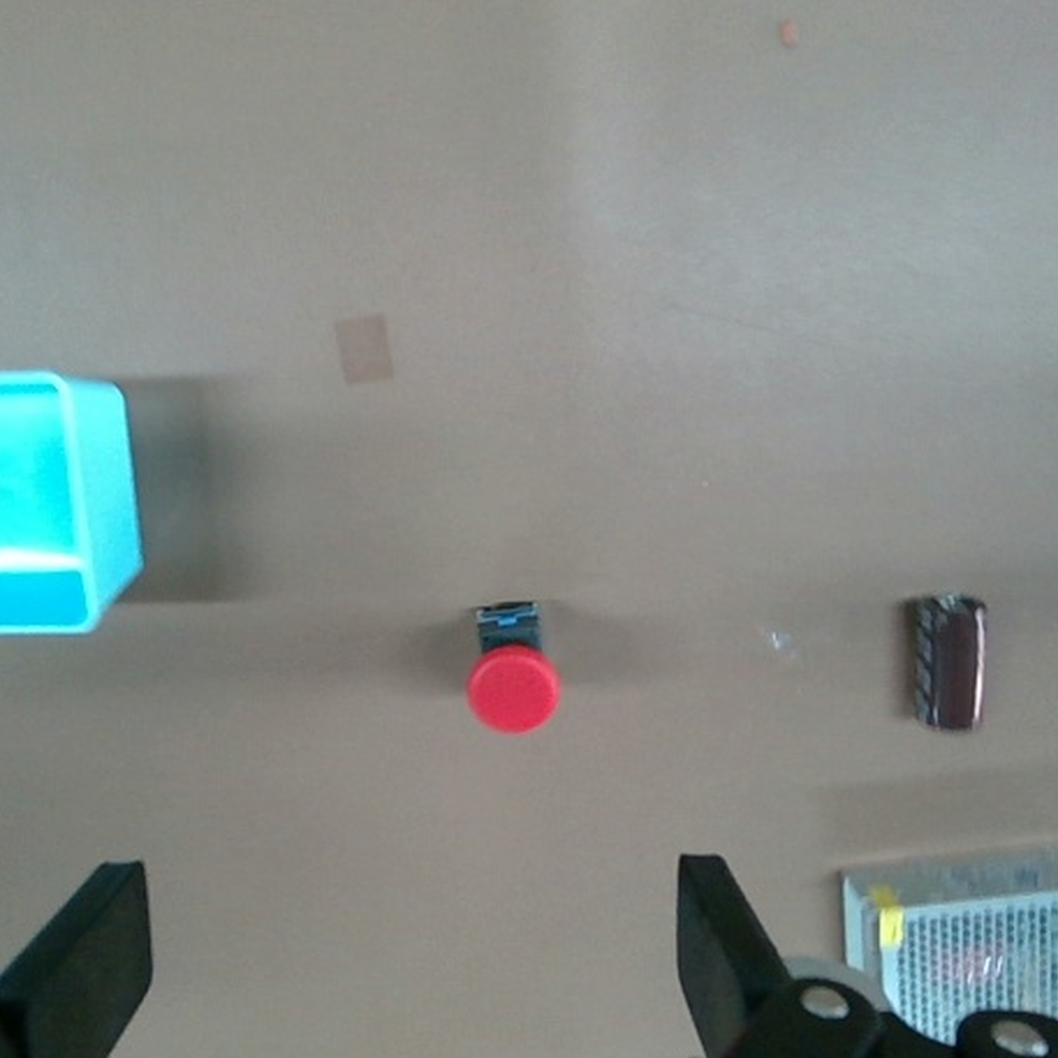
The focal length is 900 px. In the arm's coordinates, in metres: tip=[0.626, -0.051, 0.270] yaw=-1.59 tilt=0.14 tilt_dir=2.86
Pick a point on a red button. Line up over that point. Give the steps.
Red button: pixel (510, 681)
Spot straight below the gripper: (474, 537)
Gap right in the image ≈ 0.017 m
Gap up in the image ≈ -0.045 m
Image right, in the arm's axes = (cos(yaw), sin(yaw)) = (cos(-1.59), sin(-1.59)) = (-0.019, -1.000)
Image up, in the arm's axes = (-sin(yaw), cos(yaw)) = (1.000, -0.019)
Move = gap right × image right + gap up × image up = 0.017 × (-0.019, -1.000) + (-0.045) × (1.000, -0.019) = (-0.045, -0.016) m
Goal = tip + move = (0.626, -0.051) + (-0.045, -0.016) = (0.581, -0.067) m
Distance to move = √((-0.045)² + (-0.016)²) = 0.048 m
Lined up already (within 0.02 m)? 0.048 ≥ 0.02, so no
